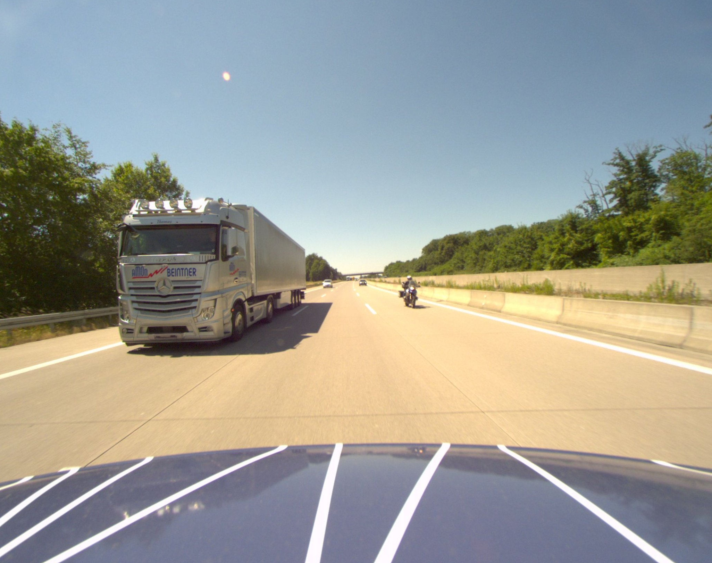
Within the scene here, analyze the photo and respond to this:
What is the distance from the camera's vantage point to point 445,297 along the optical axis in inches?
834

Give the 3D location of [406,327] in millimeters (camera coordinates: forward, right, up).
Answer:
(10684, 1633, -1559)

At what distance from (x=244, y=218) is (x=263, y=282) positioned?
2.42 metres

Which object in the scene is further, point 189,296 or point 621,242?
point 621,242

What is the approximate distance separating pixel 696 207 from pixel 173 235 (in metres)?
50.0

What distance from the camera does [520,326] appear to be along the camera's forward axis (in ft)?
34.4

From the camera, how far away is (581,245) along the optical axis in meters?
43.1

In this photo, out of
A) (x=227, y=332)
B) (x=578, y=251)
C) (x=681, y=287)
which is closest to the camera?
(x=227, y=332)

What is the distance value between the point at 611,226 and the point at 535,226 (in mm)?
24253

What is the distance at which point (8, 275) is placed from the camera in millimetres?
14295

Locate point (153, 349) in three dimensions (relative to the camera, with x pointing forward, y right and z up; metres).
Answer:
(7.35, -4.94, -1.65)

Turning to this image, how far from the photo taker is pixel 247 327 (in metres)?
9.08

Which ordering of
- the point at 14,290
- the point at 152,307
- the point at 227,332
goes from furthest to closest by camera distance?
1. the point at 14,290
2. the point at 227,332
3. the point at 152,307

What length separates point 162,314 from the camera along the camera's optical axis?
277 inches

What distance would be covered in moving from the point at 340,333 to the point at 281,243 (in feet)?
20.2

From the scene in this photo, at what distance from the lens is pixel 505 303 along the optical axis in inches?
527

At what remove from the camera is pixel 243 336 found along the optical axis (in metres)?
8.57

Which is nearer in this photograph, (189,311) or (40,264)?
(189,311)

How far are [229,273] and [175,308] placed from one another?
147cm

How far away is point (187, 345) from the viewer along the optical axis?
7.11 meters

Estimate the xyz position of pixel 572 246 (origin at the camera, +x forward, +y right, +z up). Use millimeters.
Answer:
(43135, 28042, 4563)

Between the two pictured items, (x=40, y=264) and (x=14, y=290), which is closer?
(x=14, y=290)

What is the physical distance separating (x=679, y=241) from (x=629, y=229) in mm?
7359
